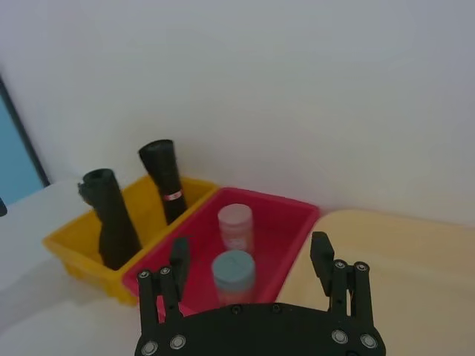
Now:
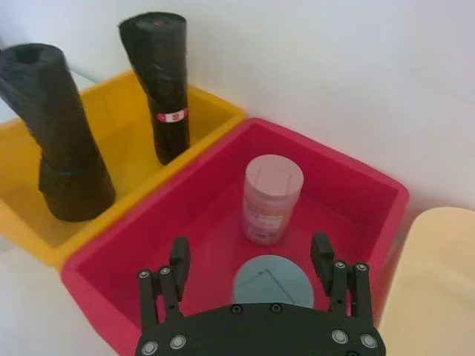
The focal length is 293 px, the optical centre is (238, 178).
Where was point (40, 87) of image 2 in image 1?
[104, 188]
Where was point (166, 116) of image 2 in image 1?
[170, 196]
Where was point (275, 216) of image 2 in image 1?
[240, 239]
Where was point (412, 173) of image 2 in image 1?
[320, 198]
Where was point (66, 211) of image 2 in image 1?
[114, 263]
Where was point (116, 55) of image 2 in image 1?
[133, 168]
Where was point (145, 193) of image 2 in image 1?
[161, 238]
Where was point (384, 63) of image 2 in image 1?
[280, 142]
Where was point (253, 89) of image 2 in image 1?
[220, 170]
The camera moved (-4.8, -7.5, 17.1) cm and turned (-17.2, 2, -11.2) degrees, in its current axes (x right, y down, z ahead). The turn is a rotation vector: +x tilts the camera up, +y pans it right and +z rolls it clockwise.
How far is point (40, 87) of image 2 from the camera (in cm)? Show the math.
Same point in image 1: (104, 188)
Lens distortion: small
Without the rotation = (104, 188) rotated by (17.2, -2, 11.2) degrees = (94, 68)
Shift in x = 94 − 40 = 54 px
Pixels from centre = 94 − 238 = -144 px
Depth = (focal length × move right − pixels from centre × move ahead) ÷ shift = (293 × (-4.8) − (-144) × 17.1) ÷ 54 = (-1406.4 − (-2462.4)) ÷ 54 = 1056 ÷ 54 = 19.6 cm
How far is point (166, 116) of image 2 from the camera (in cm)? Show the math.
Same point in image 1: (170, 196)
Lens distortion: small
Without the rotation = (170, 196) rotated by (17.2, -2, 11.2) degrees = (163, 92)
Shift in y = 92 − 116 = -24 px
Pixels from centre = 92 − 178 = -86 px
Depth = (focal length × move down − pixels from centre × move ahead) ÷ shift = (293 × (-7.5) − (-86) × 17.1) ÷ (-24) = (-2197.5 − (-1470.6)) ÷ (-24) = -726.9 ÷ (-24) = 30.3 cm
